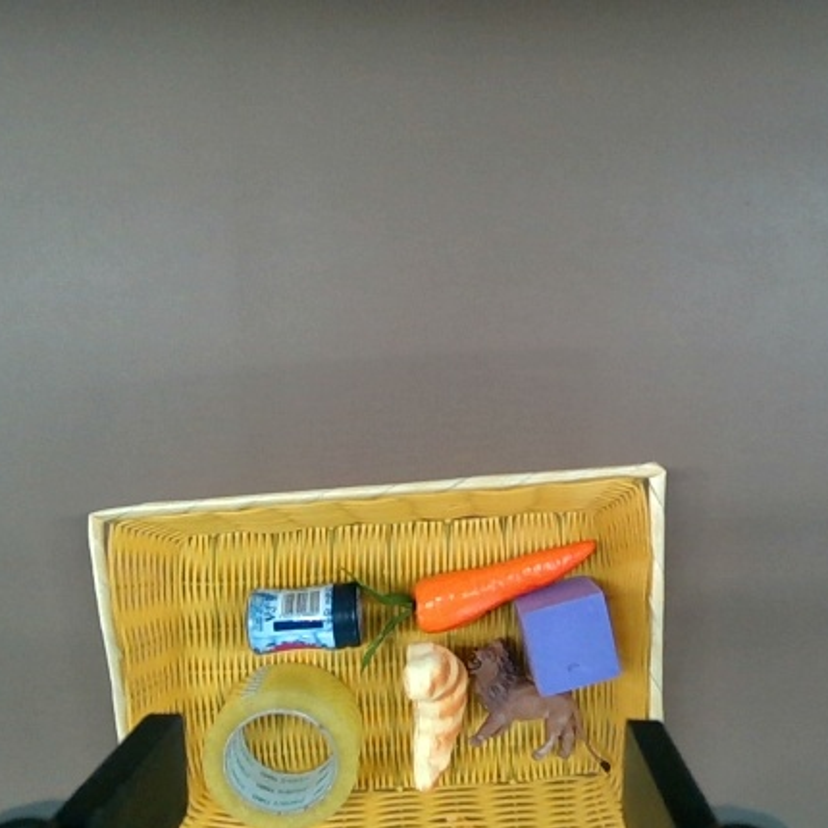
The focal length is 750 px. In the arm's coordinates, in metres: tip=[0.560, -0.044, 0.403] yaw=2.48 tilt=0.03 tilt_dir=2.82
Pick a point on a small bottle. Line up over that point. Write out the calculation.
Small bottle: at (309, 617)
Going straight down, the gripper lands at: (425, 499)
Gap right in the picture ≈ -0.083 m
Gap up in the picture ≈ -0.084 m
Picture right, in the arm's axes = (cos(yaw), sin(yaw)) = (cos(2.48), sin(2.48)) = (-0.789, 0.614)
Picture up, in the arm's axes = (-sin(yaw), cos(yaw)) = (-0.614, -0.789)
Move = gap right × picture right + gap up × picture up = -0.083 × (-0.789, 0.614) + (-0.084) × (-0.614, -0.789) = (0.117, 0.015) m
Target = tip + move = (0.560, -0.044) + (0.117, 0.015) = (0.677, -0.029) m
Length of the move = √(0.117² + 0.015²) = 0.118 m
Lined up before the move (within 0.02 m)? 0.118 ≥ 0.02, so no
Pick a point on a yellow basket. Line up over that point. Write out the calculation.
Yellow basket: at (176, 567)
Going straight down, the gripper lands at: (425, 499)
Gap right in the picture ≈ -0.188 m
Gap up in the picture ≈ -0.056 m
Picture right, in the arm's axes = (cos(yaw), sin(yaw)) = (cos(2.48), sin(2.48)) = (-0.789, 0.614)
Picture up, in the arm's axes = (-sin(yaw), cos(yaw)) = (-0.614, -0.789)
Move = gap right × picture right + gap up × picture up = -0.188 × (-0.789, 0.614) + (-0.056) × (-0.614, -0.789) = (0.183, -0.071) m
Target = tip + move = (0.560, -0.044) + (0.183, -0.071) = (0.743, -0.115) m
Length of the move = √(0.183² + (-0.071)²) = 0.196 m
Lined up before the move (within 0.02 m)? 0.196 ≥ 0.02, so no
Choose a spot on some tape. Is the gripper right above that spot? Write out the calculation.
Tape: at (274, 800)
Going straight down, the gripper lands at: (425, 499)
Gap right in the picture ≈ -0.116 m
Gap up in the picture ≈ -0.227 m
Picture right, in the arm's axes = (cos(yaw), sin(yaw)) = (cos(2.48), sin(2.48)) = (-0.789, 0.614)
Picture up, in the arm's axes = (-sin(yaw), cos(yaw)) = (-0.614, -0.789)
Move = gap right × picture right + gap up × picture up = -0.116 × (-0.789, 0.614) + (-0.227) × (-0.614, -0.789) = (0.231, 0.108) m
Target = tip + move = (0.560, -0.044) + (0.231, 0.108) = (0.791, 0.064) m
Length of the move = √(0.231² + 0.108²) = 0.255 m
Lined up (within 0.02 m)? 0.255 ≥ 0.02, so no
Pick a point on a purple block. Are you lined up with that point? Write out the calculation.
Purple block: at (565, 621)
Going straight down, the gripper lands at: (425, 499)
Gap right in the picture ≈ 0.094 m
Gap up in the picture ≈ -0.085 m
Picture right, in the arm's axes = (cos(yaw), sin(yaw)) = (cos(2.48), sin(2.48)) = (-0.789, 0.614)
Picture up, in the arm's axes = (-sin(yaw), cos(yaw)) = (-0.614, -0.789)
Move = gap right × picture right + gap up × picture up = 0.094 × (-0.789, 0.614) + (-0.085) × (-0.614, -0.789) = (-0.022, 0.125) m
Target = tip + move = (0.560, -0.044) + (-0.022, 0.125) = (0.538, 0.081) m
Length of the move = √((-0.022)² + 0.125²) = 0.127 m
Lined up (within 0.02 m)? 0.127 ≥ 0.02, so no
